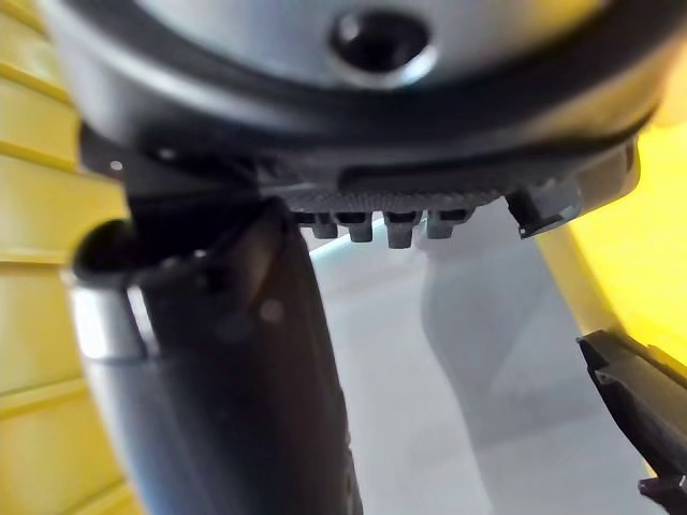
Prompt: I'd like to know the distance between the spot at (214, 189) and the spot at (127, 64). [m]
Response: approx. 0.023 m

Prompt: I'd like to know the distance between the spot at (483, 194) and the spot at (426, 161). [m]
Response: approx. 0.018 m

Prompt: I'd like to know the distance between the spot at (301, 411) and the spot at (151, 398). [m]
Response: approx. 0.027 m

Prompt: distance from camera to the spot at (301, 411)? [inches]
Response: approx. 2.6 in

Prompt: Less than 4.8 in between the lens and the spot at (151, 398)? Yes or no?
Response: yes

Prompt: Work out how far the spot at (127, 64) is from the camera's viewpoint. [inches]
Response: approx. 2.0 in

